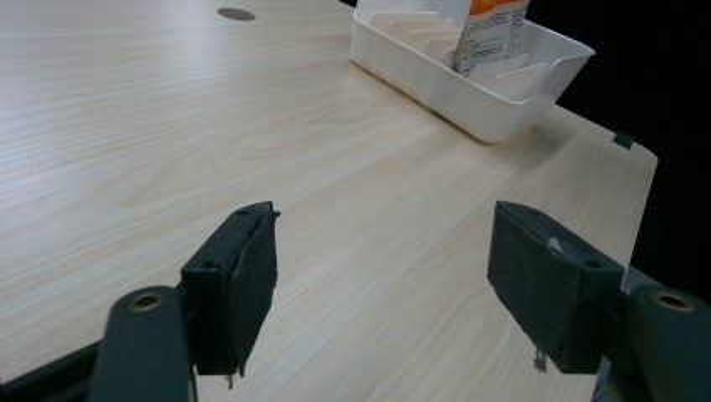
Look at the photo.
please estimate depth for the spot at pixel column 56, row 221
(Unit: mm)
185 millimeters

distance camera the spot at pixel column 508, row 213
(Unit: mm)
93 millimeters

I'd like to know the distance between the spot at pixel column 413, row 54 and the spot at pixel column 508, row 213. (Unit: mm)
309 millimeters

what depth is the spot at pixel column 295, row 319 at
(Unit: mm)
176 millimeters

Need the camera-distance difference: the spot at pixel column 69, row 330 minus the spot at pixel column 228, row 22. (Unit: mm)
-309 millimeters

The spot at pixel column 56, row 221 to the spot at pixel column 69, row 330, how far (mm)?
66 millimeters

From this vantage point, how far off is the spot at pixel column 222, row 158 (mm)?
253 millimeters

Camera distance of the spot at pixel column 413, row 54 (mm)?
363 millimeters

